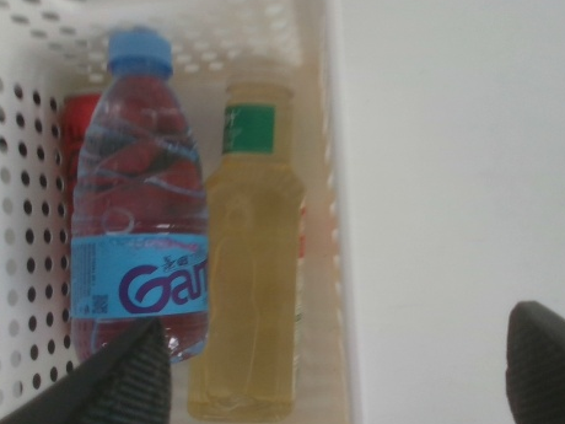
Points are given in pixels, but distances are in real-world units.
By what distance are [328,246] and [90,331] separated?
0.506 feet

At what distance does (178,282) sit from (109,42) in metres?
0.133

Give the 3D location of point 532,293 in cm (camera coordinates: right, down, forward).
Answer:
(15.8, 5.1, 34.1)

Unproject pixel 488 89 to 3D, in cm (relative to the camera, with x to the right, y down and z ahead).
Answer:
(13.4, -8.0, 35.3)

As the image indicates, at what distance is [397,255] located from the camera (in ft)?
1.164

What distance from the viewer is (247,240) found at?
0.990 ft

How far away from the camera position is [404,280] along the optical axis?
353mm

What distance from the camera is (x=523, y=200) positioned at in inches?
13.60

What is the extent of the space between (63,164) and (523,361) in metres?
0.299

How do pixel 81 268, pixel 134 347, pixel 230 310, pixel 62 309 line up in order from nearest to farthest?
pixel 134 347
pixel 81 268
pixel 230 310
pixel 62 309

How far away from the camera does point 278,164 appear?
1.019 ft

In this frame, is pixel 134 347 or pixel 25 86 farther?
pixel 25 86

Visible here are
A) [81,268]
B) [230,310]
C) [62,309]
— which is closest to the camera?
[81,268]

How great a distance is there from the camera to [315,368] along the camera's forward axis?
1.152 feet

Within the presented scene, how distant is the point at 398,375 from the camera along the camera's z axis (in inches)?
13.75

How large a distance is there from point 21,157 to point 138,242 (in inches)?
4.02

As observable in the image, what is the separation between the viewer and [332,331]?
1.155 ft

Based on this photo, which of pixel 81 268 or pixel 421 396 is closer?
pixel 81 268

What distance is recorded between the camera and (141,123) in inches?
10.86

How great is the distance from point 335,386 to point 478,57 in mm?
232

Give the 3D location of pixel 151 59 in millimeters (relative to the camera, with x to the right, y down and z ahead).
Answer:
(-66, -78, 292)

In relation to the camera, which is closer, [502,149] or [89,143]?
[89,143]
